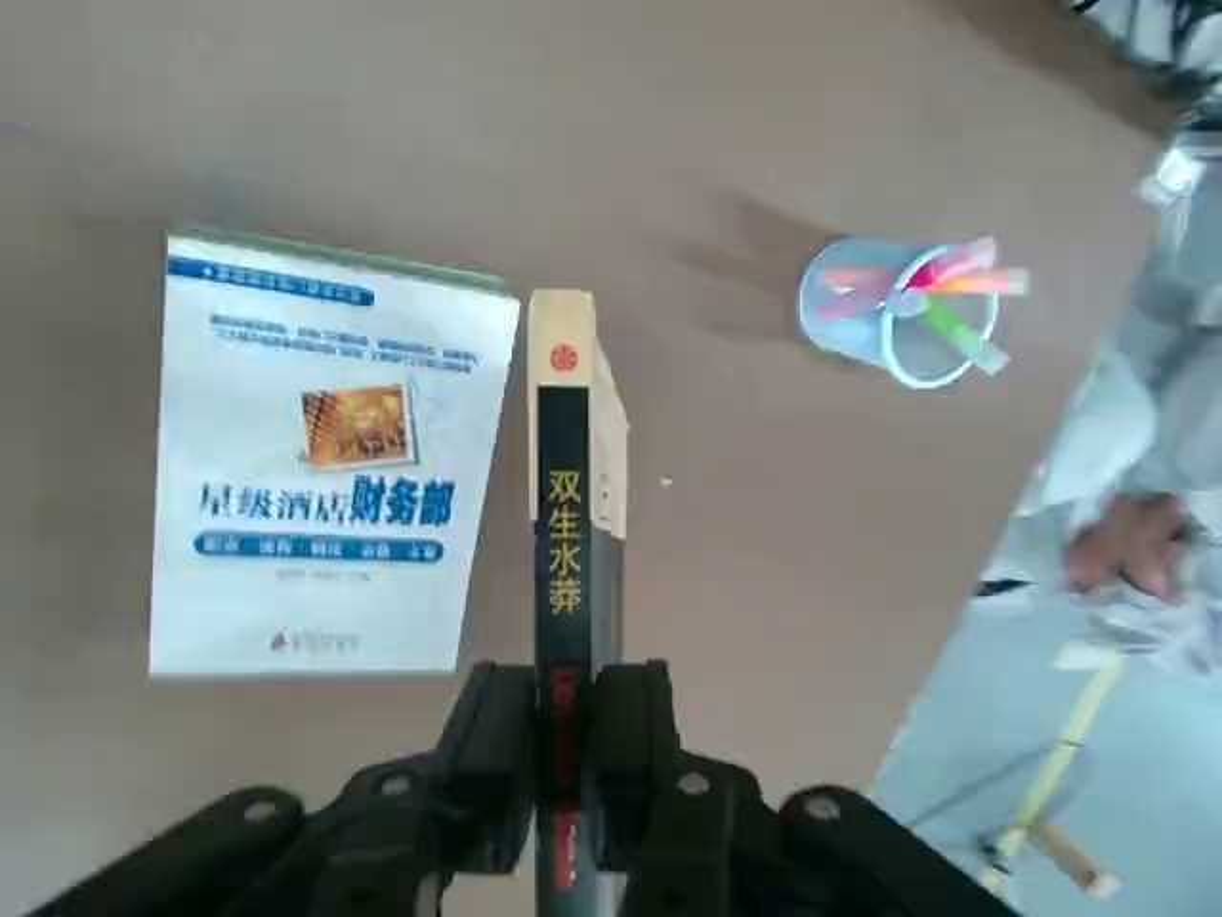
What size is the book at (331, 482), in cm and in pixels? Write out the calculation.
Real size ≈ 24.5 cm
Edge pixels: (322, 671), (344, 253)
Size in the image = √((344 − 322)² + (671 − 253)²) = 419 px
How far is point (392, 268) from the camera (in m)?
0.396
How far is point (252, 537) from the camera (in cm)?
40.1
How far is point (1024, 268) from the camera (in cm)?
60.1
